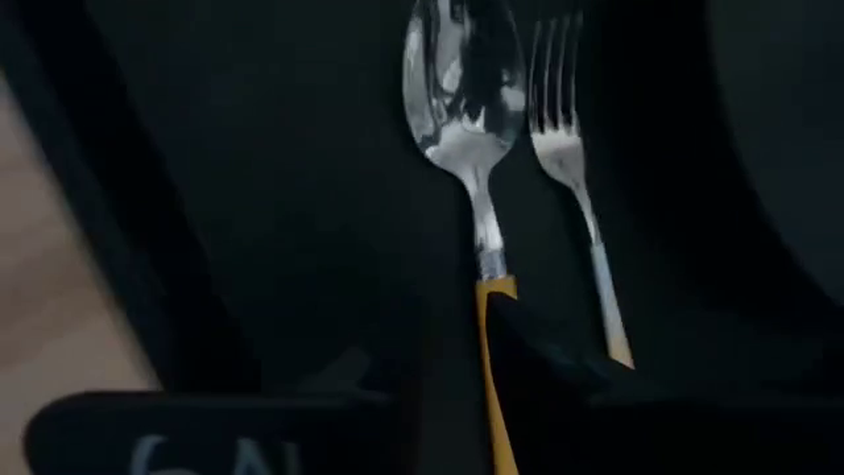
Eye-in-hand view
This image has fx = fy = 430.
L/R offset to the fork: Right 4.0 cm.
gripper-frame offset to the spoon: Right 0.4 cm / up 6.3 cm / forward 7.2 cm.
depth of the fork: 16.8 cm.
